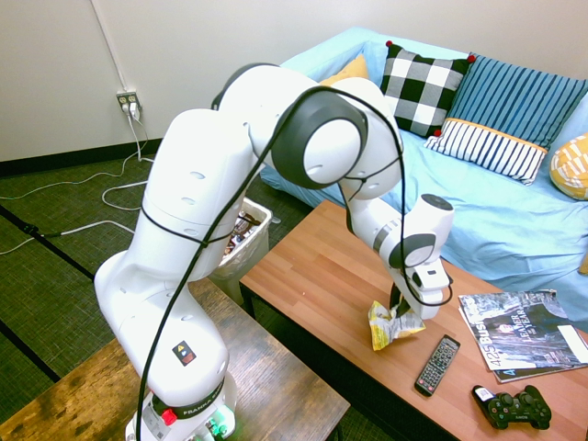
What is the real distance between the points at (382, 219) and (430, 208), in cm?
9.4
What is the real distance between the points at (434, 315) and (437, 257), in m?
0.126
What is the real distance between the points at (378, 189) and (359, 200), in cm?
17.5
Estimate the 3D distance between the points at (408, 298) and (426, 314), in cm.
6.4
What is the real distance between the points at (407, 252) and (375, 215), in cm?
10.1
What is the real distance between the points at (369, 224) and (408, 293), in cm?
21.5
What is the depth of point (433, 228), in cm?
70.0
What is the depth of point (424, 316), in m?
0.766
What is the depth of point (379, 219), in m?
0.715
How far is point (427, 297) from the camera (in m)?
0.748
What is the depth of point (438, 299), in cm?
75.5
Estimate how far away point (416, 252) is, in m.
0.678
